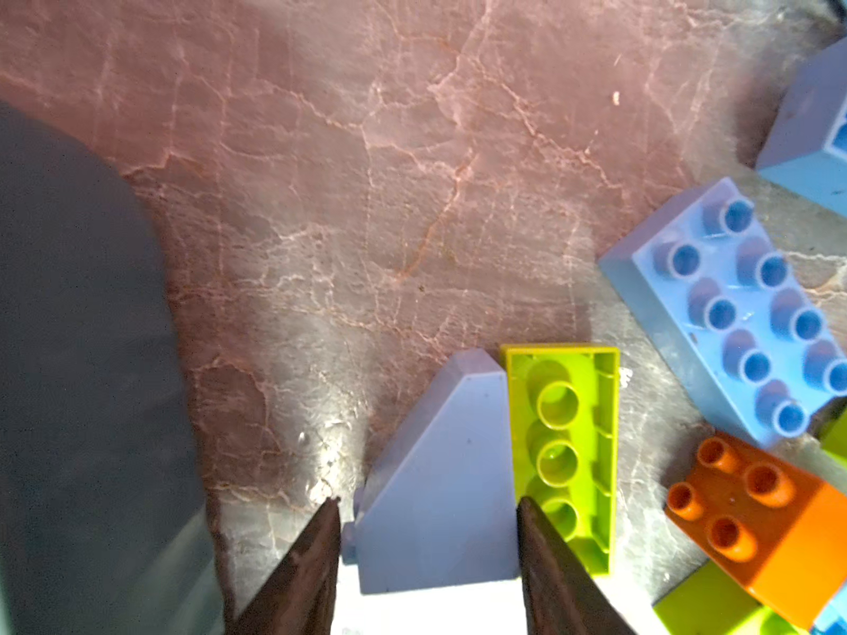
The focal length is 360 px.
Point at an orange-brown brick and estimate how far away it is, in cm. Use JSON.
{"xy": [772, 523], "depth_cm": 8.9}
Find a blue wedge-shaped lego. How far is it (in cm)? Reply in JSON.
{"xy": [430, 534], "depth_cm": 8.5}
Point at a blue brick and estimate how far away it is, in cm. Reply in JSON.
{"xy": [698, 272], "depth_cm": 8.9}
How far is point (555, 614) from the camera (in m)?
0.068
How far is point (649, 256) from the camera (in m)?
0.093
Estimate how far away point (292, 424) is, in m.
0.113
